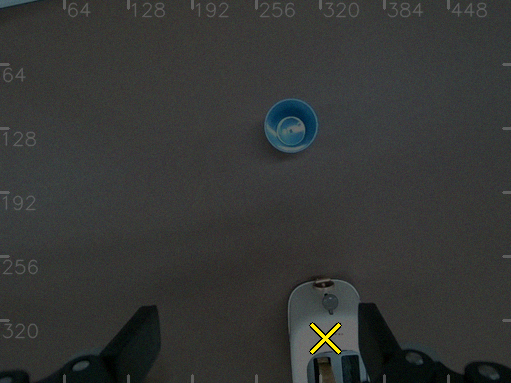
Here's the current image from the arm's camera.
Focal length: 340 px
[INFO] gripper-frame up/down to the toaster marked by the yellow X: Down 193 millimetres
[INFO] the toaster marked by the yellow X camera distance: 481 millimetres
